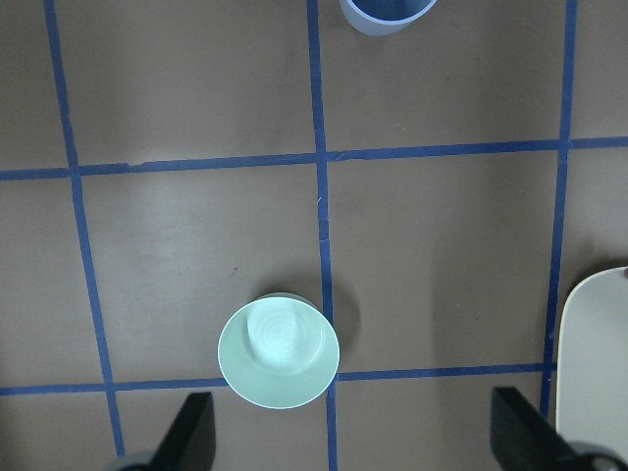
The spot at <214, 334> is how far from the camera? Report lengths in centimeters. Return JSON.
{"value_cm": 48.6}
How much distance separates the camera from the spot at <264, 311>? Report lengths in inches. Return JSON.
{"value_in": 18.8}
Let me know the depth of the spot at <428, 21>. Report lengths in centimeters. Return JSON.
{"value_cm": 41.4}
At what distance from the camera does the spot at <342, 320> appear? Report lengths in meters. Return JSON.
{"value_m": 0.481}
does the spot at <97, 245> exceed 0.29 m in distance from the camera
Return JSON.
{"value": true}
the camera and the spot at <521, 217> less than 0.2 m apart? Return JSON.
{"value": false}
